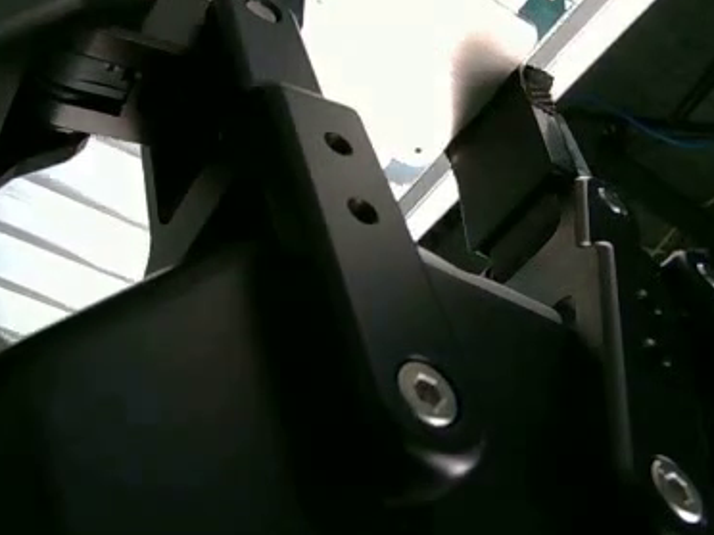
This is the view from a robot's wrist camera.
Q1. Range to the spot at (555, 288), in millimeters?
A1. 114 mm

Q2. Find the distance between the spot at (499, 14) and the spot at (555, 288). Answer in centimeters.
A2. 6.2 cm

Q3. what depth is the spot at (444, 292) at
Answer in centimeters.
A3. 9.3 cm

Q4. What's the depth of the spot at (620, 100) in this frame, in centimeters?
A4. 126.0 cm

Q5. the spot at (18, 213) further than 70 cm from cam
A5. no

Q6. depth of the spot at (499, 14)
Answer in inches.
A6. 5.8 in

